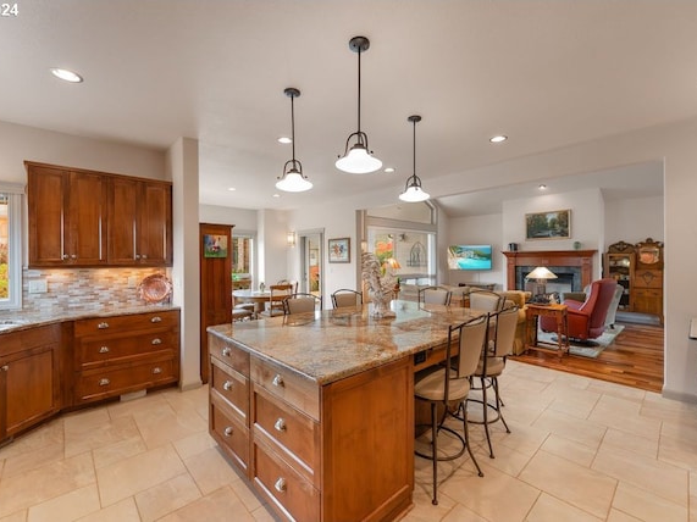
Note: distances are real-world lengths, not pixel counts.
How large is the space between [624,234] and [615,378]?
5264 mm

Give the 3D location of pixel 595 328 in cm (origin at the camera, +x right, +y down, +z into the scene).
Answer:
(375, 103, 484)

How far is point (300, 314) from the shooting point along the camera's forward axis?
293 centimetres

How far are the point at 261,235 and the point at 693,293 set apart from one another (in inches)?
298

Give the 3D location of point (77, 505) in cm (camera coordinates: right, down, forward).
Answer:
(-154, 139, 185)

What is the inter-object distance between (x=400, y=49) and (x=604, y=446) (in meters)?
3.12

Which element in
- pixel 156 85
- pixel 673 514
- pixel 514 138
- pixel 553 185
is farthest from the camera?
pixel 553 185

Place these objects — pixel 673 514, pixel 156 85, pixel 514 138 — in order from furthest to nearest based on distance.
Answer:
pixel 514 138 → pixel 156 85 → pixel 673 514

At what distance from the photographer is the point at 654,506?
1765mm

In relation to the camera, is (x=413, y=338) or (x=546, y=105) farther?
(x=546, y=105)

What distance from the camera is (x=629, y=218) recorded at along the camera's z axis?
284 inches

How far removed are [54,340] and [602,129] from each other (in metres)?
5.48

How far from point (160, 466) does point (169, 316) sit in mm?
1559

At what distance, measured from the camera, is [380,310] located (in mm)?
2709

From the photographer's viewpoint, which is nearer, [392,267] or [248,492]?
[248,492]

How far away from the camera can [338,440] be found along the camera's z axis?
1.42 metres

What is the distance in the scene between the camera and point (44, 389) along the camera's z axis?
2702mm

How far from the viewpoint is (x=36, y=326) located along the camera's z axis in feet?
8.60

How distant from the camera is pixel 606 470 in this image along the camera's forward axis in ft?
6.86

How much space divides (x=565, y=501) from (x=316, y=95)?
124 inches

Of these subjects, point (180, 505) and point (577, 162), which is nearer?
point (180, 505)

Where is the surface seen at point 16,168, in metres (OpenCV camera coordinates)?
(-3.09, -0.86, 3.03)

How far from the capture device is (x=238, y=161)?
4314 mm
